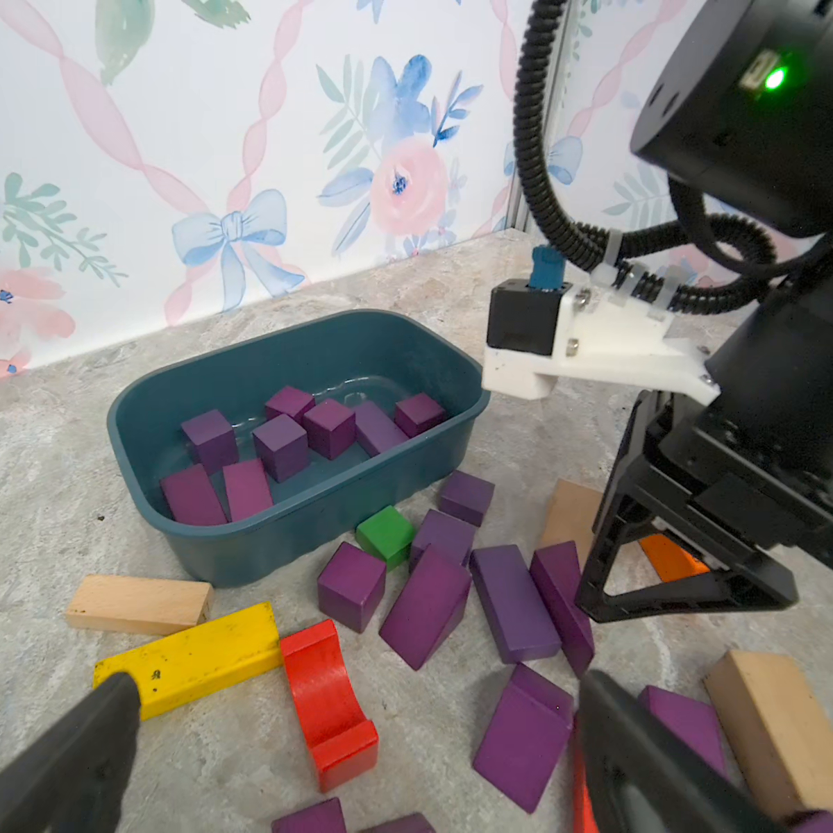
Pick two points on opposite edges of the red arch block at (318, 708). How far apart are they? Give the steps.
Actual size: about 2.8 cm
Endpoints: (297, 715), (355, 697)
Size in pixels = sqrt((355 - 297)^2 + (715 - 697)^2) = 61 px
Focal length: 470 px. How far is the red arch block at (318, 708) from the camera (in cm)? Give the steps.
Depth = focal length * actual size / size in pixels = 470 * 2.8 / 61 = 21.6 cm
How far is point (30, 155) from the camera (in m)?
0.410
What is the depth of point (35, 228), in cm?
43.6
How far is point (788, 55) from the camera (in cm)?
11.4
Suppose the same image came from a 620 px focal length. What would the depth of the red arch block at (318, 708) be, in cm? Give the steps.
Depth = focal length * actual size / size in pixels = 620 * 2.8 / 61 = 28.5 cm
